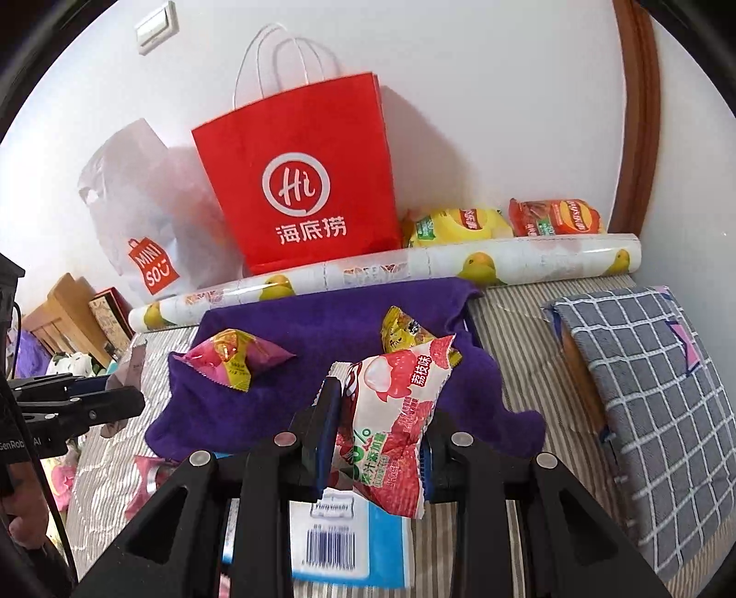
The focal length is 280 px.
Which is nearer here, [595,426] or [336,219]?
[595,426]

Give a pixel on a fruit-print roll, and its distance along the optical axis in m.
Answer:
(460,267), 0.317 m

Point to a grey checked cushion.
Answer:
(652, 395)

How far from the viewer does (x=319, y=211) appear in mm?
328

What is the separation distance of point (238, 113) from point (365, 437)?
1.104 ft

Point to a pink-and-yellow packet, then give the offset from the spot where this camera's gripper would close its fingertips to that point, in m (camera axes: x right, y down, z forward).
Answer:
(232, 359), offset (-0.137, 0.007, 0.116)

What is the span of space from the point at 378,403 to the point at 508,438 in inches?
5.71

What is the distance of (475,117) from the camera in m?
0.33

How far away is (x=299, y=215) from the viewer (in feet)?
1.09

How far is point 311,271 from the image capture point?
1.097 feet

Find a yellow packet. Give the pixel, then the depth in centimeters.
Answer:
(405, 333), 25.4 centimeters

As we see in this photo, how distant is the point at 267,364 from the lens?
0.28m

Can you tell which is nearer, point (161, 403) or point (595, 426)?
point (595, 426)

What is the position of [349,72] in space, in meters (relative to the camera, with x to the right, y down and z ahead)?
(-0.034, -0.334, 0.288)

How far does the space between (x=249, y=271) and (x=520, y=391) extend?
16.38 inches

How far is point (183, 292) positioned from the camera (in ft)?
1.21

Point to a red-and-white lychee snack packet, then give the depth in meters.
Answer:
[391,422], 0.090 meters

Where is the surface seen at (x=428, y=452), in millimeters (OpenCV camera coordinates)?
(16, 42, 78)

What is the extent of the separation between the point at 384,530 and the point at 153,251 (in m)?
0.45

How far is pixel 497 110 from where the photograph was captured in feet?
1.04

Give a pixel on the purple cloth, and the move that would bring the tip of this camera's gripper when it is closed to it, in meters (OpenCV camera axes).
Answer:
(331, 331), offset (-0.051, -0.015, 0.202)

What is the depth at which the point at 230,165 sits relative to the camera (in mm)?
278

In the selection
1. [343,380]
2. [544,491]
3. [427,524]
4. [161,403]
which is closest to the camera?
[544,491]
